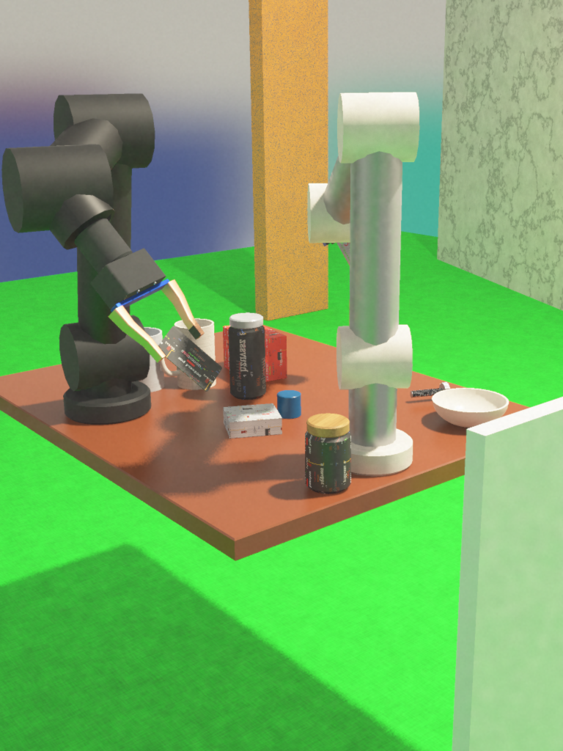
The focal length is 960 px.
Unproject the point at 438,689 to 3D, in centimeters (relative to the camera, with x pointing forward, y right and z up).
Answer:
(188.4, 30.7, -61.6)

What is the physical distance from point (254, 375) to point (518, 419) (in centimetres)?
84.0

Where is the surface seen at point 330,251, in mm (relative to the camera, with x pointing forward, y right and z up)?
(6618, 336, 856)

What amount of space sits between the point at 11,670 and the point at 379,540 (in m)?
0.978

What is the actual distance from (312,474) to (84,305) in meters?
0.476

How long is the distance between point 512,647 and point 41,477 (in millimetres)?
2252

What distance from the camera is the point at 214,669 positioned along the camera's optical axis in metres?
1.957

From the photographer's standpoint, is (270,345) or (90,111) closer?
(90,111)

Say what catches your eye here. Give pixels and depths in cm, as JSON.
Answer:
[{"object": "bolt", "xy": [429, 391], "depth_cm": 160.1}, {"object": "jar", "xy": [247, 356], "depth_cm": 159.8}]

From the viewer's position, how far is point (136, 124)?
4.451ft

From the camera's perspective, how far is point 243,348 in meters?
1.595

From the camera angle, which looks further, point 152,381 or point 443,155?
point 443,155

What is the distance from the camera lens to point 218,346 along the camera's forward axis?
195.3 cm

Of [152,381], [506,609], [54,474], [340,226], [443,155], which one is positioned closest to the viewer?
[506,609]

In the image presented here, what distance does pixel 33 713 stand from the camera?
183.0cm

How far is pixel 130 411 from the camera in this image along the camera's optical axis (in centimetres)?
152.8

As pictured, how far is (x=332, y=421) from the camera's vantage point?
1.246 metres

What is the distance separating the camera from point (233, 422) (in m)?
1.446
